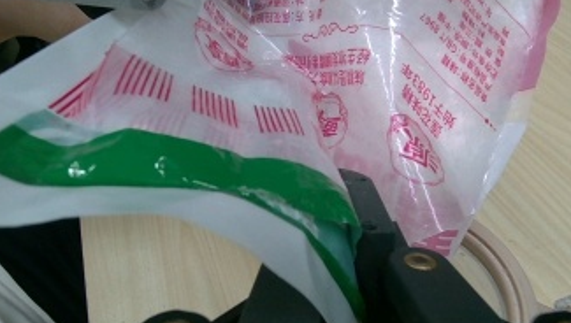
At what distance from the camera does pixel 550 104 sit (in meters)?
0.305

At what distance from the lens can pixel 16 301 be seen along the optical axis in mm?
295

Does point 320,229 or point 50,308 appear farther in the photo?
point 50,308

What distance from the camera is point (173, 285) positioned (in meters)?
0.241

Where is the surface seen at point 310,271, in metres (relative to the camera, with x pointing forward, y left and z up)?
(0.070, -0.005, -0.021)

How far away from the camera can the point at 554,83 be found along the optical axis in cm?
31.9

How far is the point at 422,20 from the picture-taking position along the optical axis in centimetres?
13.0

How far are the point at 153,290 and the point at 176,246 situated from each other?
3.1 cm

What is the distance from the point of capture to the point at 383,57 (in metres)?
0.131

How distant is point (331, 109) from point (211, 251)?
0.160 m

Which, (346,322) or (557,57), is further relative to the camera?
(557,57)

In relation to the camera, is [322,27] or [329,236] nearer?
[329,236]

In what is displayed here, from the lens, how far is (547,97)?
310 mm

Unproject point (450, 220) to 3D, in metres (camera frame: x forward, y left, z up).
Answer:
(0.137, -0.061, -0.022)

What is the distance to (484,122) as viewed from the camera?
0.455 ft

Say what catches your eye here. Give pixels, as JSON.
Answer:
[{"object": "bag", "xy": [350, 64]}]

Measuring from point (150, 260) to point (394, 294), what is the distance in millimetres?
218
